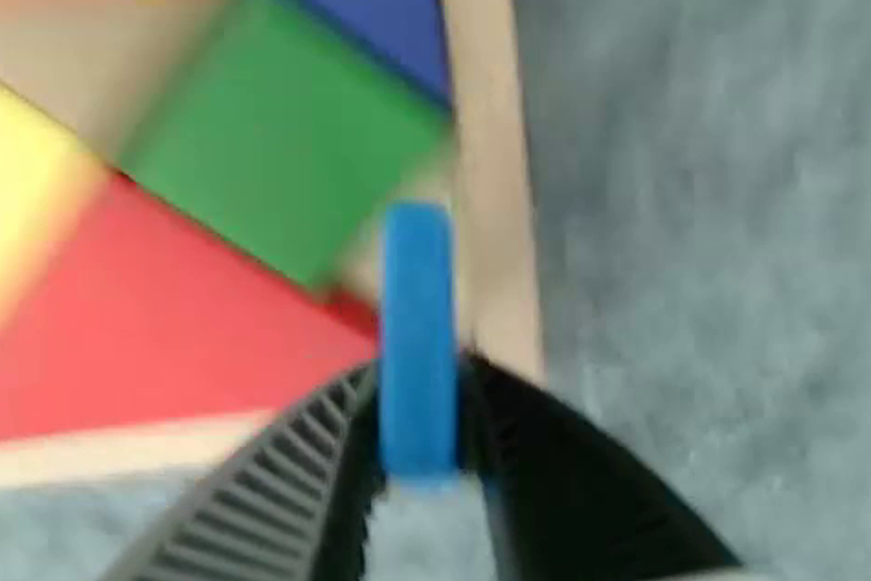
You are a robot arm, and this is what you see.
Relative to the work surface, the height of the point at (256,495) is 55 mm.
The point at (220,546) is 62 mm above the work surface.
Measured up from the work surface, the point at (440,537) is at 0 mm.
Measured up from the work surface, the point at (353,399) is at 36 mm.
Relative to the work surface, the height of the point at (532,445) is 47 mm.
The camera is 125 mm above the work surface.
